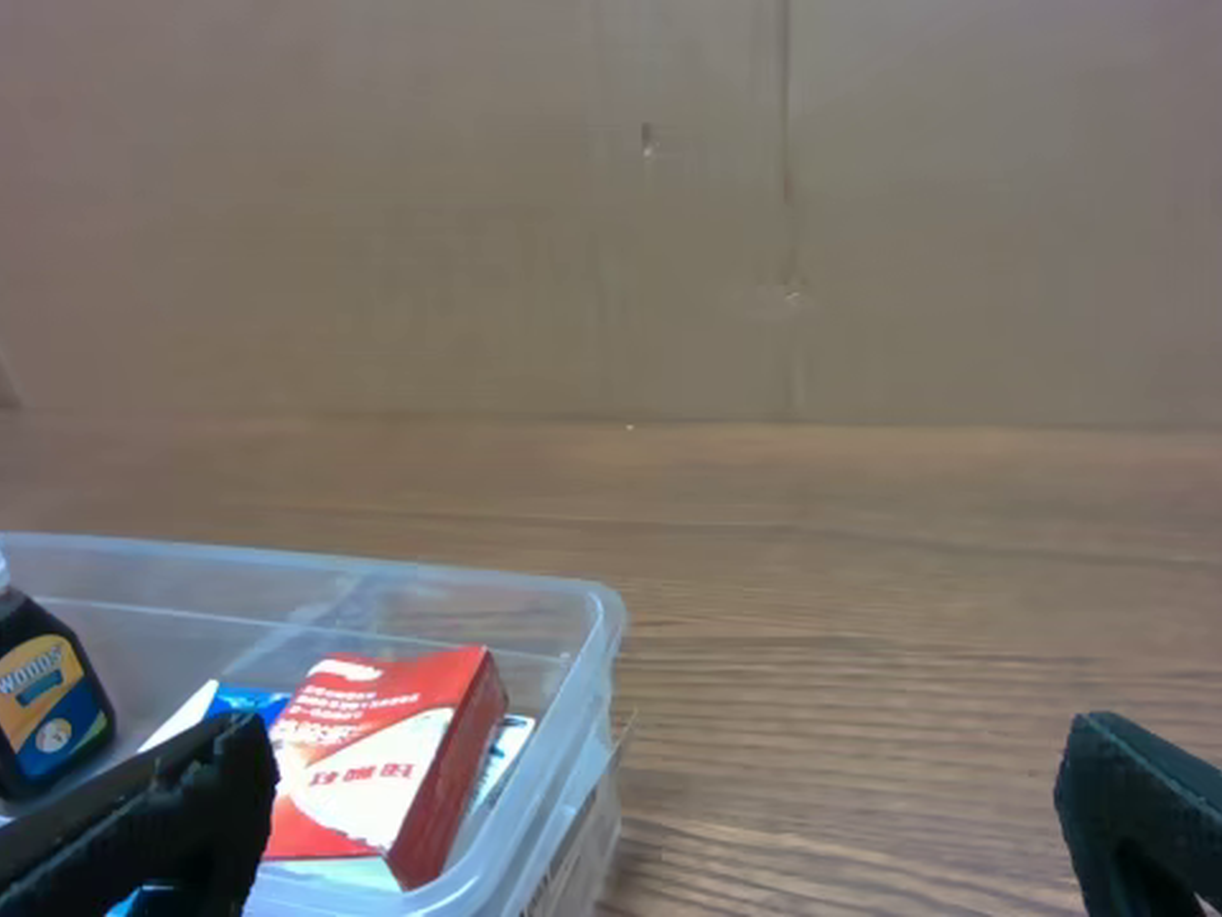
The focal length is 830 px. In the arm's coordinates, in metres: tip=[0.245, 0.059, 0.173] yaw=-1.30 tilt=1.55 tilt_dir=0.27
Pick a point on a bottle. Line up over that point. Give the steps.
Bottle: pixel (26, 709)
Spot straight below the gripper: below the image
Gap right in the image ~ -0.283 m
Gap up in the image ~ 0.194 m
Image right, in the arm's axes = (cos(yaw), sin(yaw)) = (cos(-1.30), sin(-1.30)) = (0.267, -0.964)
Image up, in the arm's axes = (-sin(yaw), cos(yaw)) = (0.964, 0.267)
Move = gap right * image right + gap up * image up = -0.283 * (0.267, -0.964) + 0.194 * (0.964, 0.267) = (0.111, 0.325) m
Target = tip + move = (0.245, 0.059) + (0.111, 0.325) = (0.356, 0.384) m
Length of the move = sqrt(0.111**2 + 0.325**2) = 0.343 m
Already lined up (within 0.02 m)? 0.343 >= 0.02, so no
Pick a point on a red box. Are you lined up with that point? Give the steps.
Red box: pixel (383, 729)
Spot straight below the gripper: below the image
Gap right in the image ~ -0.101 m
Gap up in the image ~ 0.133 m
Image right, in the arm's axes = (cos(yaw), sin(yaw)) = (cos(-1.30), sin(-1.30)) = (0.267, -0.964)
Image up, in the arm's axes = (-sin(yaw), cos(yaw)) = (0.964, 0.267)
Move = gap right * image right + gap up * image up = -0.101 * (0.267, -0.964) + 0.133 * (0.964, 0.267) = (0.101, 0.133) m
Target = tip + move = (0.245, 0.059) + (0.101, 0.133) = (0.346, 0.192) m
Length of the move = sqrt(0.101**2 + 0.133**2) = 0.167 m
Lined up (within 0.02 m)? 0.167 >= 0.02, so no
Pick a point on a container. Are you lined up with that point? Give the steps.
Container: pixel (189, 612)
Spot straight below the gripper: below the image
Gap right in the image ~ -0.218 m
Gap up in the image ~ 0.224 m
Image right, in the arm's axes = (cos(yaw), sin(yaw)) = (cos(-1.30), sin(-1.30)) = (0.267, -0.964)
Image up, in the arm's axes = (-sin(yaw), cos(yaw)) = (0.964, 0.267)
Move = gap right * image right + gap up * image up = -0.218 * (0.267, -0.964) + 0.224 * (0.964, 0.267) = (0.158, 0.270) m
Target = tip + move = (0.245, 0.059) + (0.158, 0.270) = (0.403, 0.329) m
Length of the move = sqrt(0.158**2 + 0.270**2) = 0.313 m
Lined up (within 0.02 m)? 0.313 >= 0.02, so no
